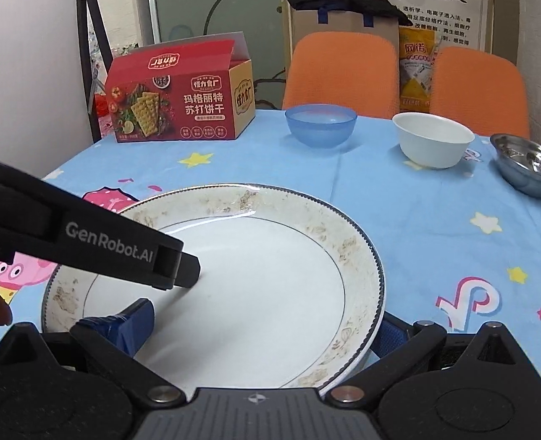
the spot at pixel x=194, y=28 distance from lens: 1429 millimeters.
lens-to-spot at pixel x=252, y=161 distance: 399 millimeters.
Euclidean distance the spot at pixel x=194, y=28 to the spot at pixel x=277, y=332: 1736 millimeters.
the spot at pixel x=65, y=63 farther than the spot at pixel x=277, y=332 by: 419 millimeters.
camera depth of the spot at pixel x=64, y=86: 581 millimeters.
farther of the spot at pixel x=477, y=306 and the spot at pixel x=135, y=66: The spot at pixel x=135, y=66.
